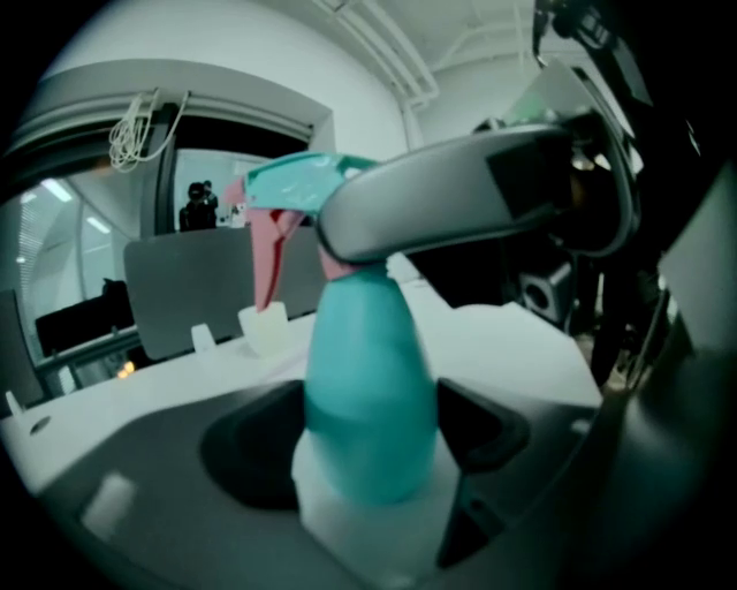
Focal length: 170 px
Query: Which sits in front relative to the camera, the point at (460, 328) or the point at (295, 269)?
Result: the point at (460, 328)
Query: Which sits in front relative to the camera, the point at (268, 341) or the point at (394, 143)?
Result: the point at (268, 341)
Query: Which sits in front relative to the camera, the point at (291, 274) or the point at (233, 303)?
Result: the point at (233, 303)
Query: Checking: how far is the point at (329, 232) from my camera right now?
Result: roughly 6.6 cm
Query: Using depth, how far is the point at (329, 232) from the point at (291, 274)?
Result: roughly 41.0 cm
Query: The point at (394, 143) from the point at (295, 269), distance?
Result: roughly 152.8 cm
Query: Taking depth into account, what's the distance between the point at (460, 328) and the point at (233, 303)?
Result: roughly 47.5 cm
